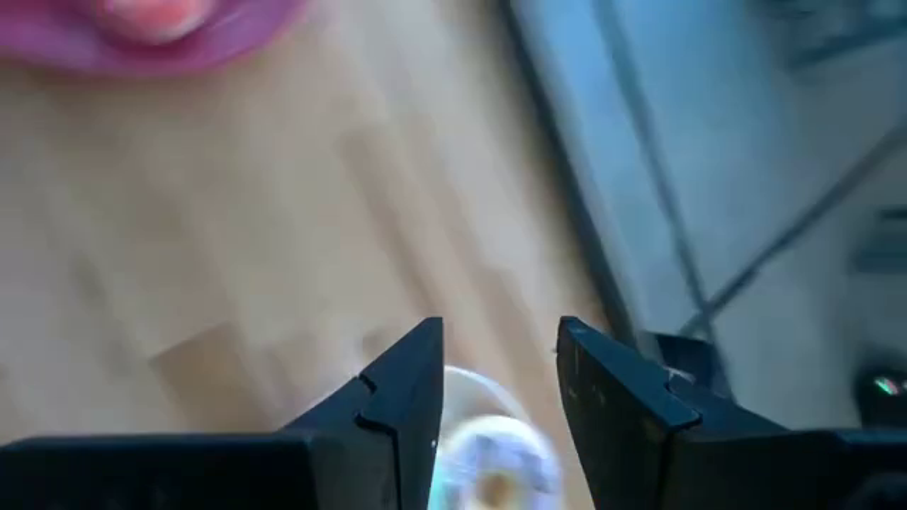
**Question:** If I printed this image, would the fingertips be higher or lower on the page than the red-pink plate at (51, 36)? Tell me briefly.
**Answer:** In the image, the fingertips appear lower than the red-pink plate at (51, 36).

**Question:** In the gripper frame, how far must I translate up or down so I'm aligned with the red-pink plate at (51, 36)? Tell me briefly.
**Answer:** Approximately 7.5 centimetres up.

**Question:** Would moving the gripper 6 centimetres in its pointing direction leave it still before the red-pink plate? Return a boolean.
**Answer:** true

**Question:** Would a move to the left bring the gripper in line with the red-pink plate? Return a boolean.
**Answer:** true

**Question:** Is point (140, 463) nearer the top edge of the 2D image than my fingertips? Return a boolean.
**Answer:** False.

